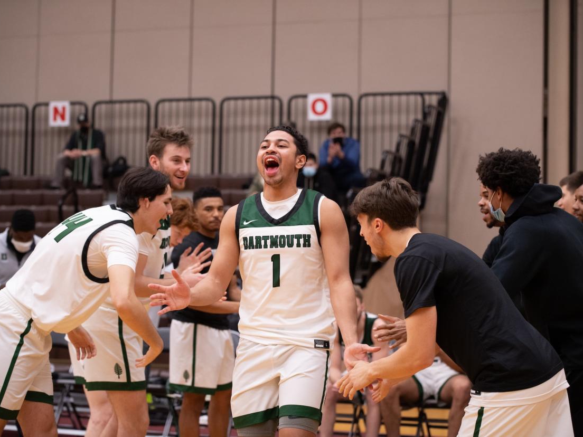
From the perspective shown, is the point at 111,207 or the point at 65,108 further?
the point at 65,108

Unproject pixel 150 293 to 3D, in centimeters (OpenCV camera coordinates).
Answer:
(-81, 43, 407)

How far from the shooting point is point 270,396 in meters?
3.39

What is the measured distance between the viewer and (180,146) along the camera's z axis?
15.5 feet

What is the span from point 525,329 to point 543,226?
2.19 feet

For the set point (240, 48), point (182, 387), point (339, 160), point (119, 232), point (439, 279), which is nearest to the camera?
point (439, 279)

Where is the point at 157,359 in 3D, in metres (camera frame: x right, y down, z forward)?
(-1.47, 1.55, 7.73)

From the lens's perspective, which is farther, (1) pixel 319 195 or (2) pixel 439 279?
(1) pixel 319 195

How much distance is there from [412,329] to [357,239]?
5.51 meters

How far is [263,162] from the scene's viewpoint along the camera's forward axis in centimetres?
365

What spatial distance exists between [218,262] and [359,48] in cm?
882

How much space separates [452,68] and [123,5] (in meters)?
6.02

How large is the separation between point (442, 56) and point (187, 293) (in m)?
9.04

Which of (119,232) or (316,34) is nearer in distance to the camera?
(119,232)

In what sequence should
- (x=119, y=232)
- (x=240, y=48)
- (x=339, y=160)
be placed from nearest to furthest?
1. (x=119, y=232)
2. (x=339, y=160)
3. (x=240, y=48)

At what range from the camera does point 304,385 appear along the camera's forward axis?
331 cm

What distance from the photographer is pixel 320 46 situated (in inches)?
472

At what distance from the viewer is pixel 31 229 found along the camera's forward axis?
6615 millimetres

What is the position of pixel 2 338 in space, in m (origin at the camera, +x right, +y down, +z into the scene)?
(-1.43, 0.60, 3.50)

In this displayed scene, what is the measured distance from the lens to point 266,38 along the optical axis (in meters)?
12.3

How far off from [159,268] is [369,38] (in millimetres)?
8327

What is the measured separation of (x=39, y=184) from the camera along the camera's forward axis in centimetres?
1240

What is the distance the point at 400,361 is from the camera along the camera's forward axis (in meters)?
2.64
